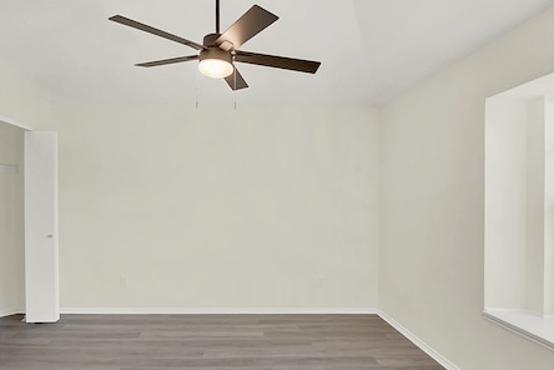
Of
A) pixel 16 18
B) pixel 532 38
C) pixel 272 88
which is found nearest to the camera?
pixel 532 38

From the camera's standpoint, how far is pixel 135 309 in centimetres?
403

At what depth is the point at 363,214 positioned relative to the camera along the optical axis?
443 centimetres

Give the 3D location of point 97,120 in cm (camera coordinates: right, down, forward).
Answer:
(-221, -79, 409)

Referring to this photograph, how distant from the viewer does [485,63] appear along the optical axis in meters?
2.70

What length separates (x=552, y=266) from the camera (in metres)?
2.49

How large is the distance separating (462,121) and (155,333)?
11.4 feet

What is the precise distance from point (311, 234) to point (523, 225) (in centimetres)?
220

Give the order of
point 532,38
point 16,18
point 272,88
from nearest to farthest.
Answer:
point 532,38
point 16,18
point 272,88

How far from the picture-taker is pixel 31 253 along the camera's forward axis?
12.0ft

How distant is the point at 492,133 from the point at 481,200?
49cm

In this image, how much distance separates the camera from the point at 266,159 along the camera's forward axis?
4333 mm

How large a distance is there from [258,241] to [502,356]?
8.54 ft

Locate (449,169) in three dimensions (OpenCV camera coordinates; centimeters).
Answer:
(144, -12, 308)

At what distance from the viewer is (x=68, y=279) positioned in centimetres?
394

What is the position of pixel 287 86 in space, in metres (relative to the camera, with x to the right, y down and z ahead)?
(0.10, -1.09, 3.95)

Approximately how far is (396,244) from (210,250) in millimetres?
2192

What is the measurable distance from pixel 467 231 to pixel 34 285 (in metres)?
4.43

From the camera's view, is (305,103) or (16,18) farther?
(305,103)

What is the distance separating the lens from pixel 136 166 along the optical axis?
4.12 metres

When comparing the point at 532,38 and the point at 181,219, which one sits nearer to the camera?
the point at 532,38

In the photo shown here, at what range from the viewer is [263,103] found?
4294 millimetres

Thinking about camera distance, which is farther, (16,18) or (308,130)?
(308,130)
